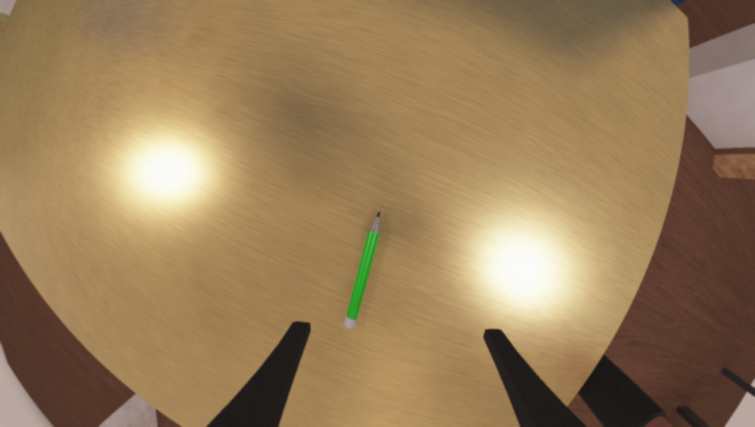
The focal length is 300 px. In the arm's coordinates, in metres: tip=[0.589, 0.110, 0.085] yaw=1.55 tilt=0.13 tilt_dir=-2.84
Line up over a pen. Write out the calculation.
Pen: pixel (362, 273)
Where the gripper would land: (397, 252)
Error right in the image ≈ -0.025 m
Error up in the image ≈ -0.017 m
Image right, in the arm's axes = (cos(yaw), sin(yaw)) = (cos(1.55), sin(1.55)) = (0.021, 1.000)
Image up, in the arm's axes = (-sin(yaw), cos(yaw)) = (-1.000, 0.021)
Move = error right × image right + error up × image up = -0.025 × (0.021, 1.000) + (-0.017) × (-1.000, 0.021) = (0.016, -0.025) m
Target = tip + move = (0.589, 0.110) + (0.016, -0.025) = (0.605, 0.085) m
Distance to move = √(0.016² + (-0.025)²) = 0.030 m
Lined up before the move (within 0.02 m)? 0.030 ≥ 0.02, so no
